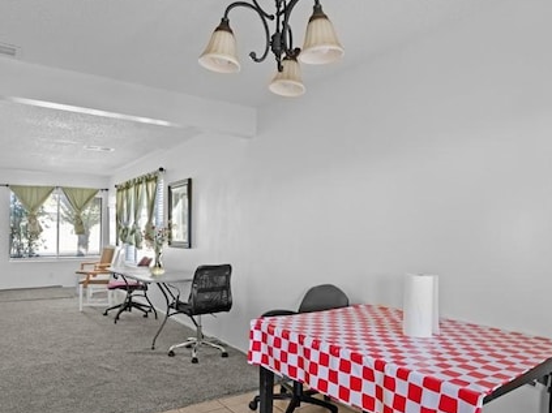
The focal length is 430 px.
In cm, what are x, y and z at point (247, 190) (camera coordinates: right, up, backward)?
(-29, 15, -438)

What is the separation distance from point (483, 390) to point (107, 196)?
30.4ft

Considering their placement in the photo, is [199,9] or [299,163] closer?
[199,9]

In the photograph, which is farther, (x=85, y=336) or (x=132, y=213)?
(x=132, y=213)

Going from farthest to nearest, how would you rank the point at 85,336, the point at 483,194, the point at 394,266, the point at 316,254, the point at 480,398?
the point at 85,336 → the point at 316,254 → the point at 394,266 → the point at 483,194 → the point at 480,398

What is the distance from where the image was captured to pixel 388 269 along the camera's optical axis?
110 inches

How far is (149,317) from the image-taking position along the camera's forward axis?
6.07m

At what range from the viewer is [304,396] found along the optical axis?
2.80m

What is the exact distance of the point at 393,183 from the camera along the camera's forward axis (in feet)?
9.11

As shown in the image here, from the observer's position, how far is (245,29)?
261cm

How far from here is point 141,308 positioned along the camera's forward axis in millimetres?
6257

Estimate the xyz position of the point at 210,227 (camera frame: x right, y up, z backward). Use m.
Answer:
(-0.77, -0.25, -5.06)

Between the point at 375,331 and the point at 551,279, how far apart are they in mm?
858

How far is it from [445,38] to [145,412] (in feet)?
10.1

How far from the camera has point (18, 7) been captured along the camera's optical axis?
239 centimetres

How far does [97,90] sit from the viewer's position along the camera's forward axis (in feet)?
11.2

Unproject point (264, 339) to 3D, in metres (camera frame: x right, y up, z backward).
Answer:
(-0.06, -0.70, -2.20)

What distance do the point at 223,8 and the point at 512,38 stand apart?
1523 mm

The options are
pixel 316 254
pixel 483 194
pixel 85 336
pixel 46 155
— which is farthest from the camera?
pixel 46 155

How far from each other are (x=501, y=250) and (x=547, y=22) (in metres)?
1.12

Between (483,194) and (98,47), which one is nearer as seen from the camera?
(483,194)

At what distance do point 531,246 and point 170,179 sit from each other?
195 inches

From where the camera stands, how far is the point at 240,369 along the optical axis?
3777mm
